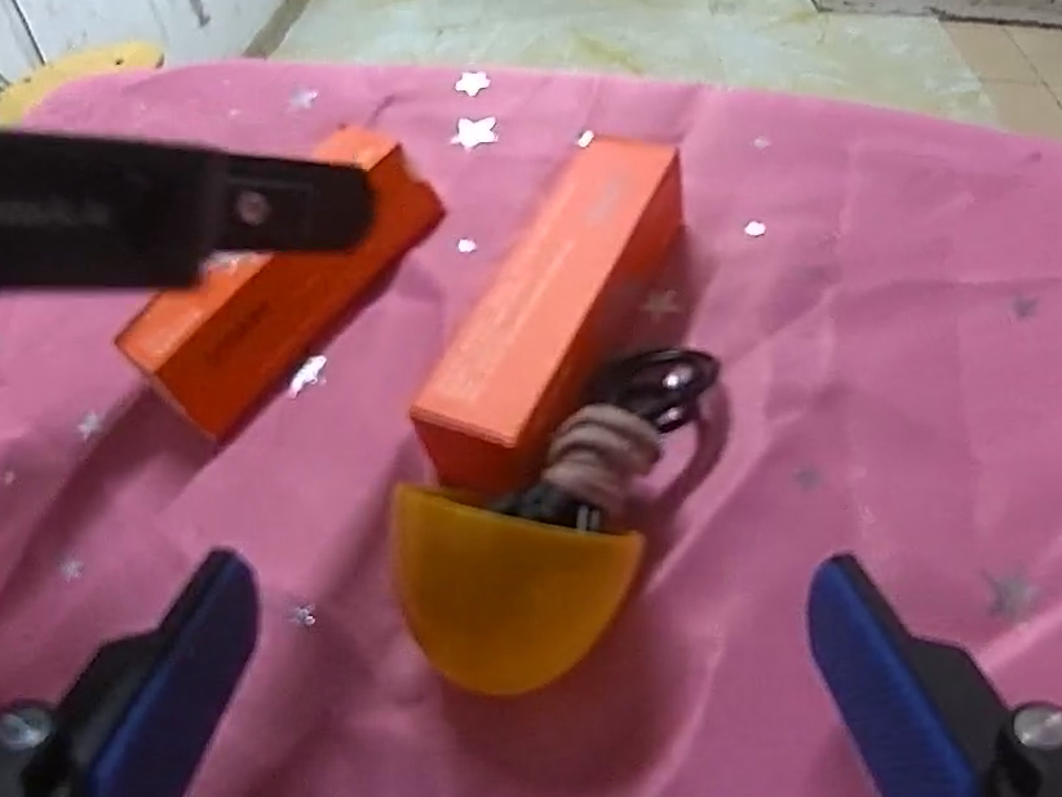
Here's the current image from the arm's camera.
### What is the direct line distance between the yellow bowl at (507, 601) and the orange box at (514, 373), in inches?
about 1.9 inches

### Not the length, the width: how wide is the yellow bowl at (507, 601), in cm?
about 3.6 centimetres

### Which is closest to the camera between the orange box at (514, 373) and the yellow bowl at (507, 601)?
the yellow bowl

